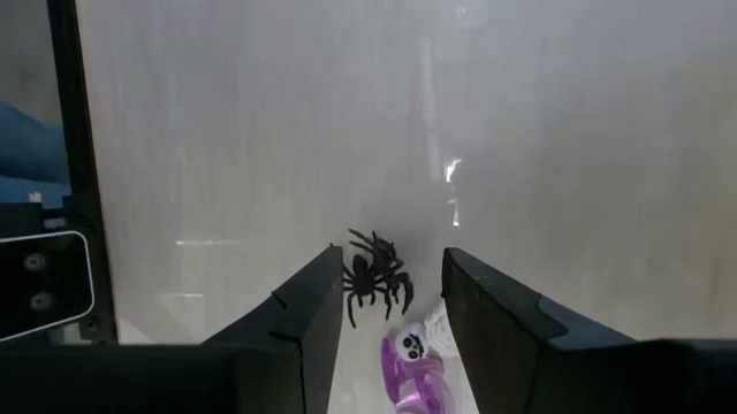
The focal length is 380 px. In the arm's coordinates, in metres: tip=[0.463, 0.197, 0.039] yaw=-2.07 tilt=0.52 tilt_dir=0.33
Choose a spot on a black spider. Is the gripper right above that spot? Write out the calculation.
Black spider: pixel (387, 263)
Spot straight below the gripper: (429, 253)
Error right in the picture: about -0.016 m
Error up in the picture: about -0.004 m
Picture right, in the arm's axes = (cos(yaw), sin(yaw)) = (cos(-2.07), sin(-2.07)) = (-0.479, -0.878)
Picture up, in the arm's axes = (-sin(yaw), cos(yaw)) = (0.878, -0.479)
Move = error right * picture right + error up * picture up = -0.016 * (-0.479, -0.878) + (-0.004) * (0.878, -0.479) = (0.004, 0.016) m
Goal = tip + move = (0.463, 0.197) + (0.004, 0.016) = (0.467, 0.213) m
Length of the move = sqrt(0.004^2 + 0.016^2) = 0.016 m
Lined up (within 0.02 m)? 0.016 < 0.02, so yes
